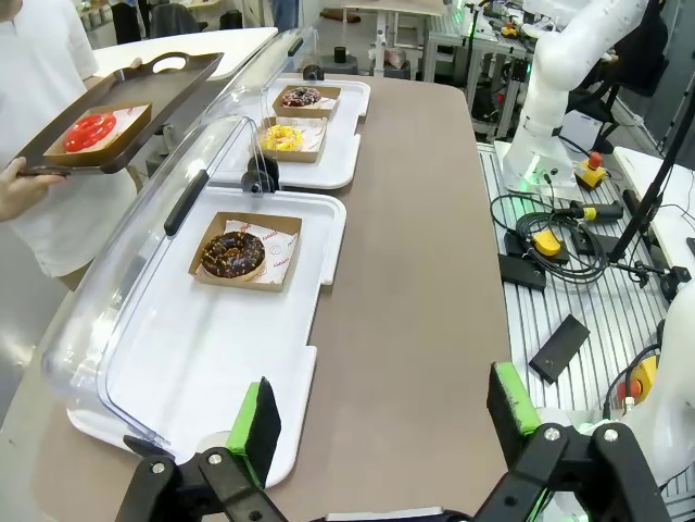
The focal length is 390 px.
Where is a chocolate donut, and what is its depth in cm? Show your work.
Position in the image: (235, 255)
Edge pixels: (202, 255), (264, 255)
Size in pixels = 264 - 202 = 62 px
Actual size ≈ 9.0 cm
Depth = focal length · actual size / size in pixels = 390 · 9.0 / 62 = 56.6 cm
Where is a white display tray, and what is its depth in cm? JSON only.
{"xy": [191, 342], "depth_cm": 48.7}
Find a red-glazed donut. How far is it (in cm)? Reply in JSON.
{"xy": [92, 127], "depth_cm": 45.5}
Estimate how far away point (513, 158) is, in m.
0.947
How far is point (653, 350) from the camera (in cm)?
60.1
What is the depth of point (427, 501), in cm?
36.8
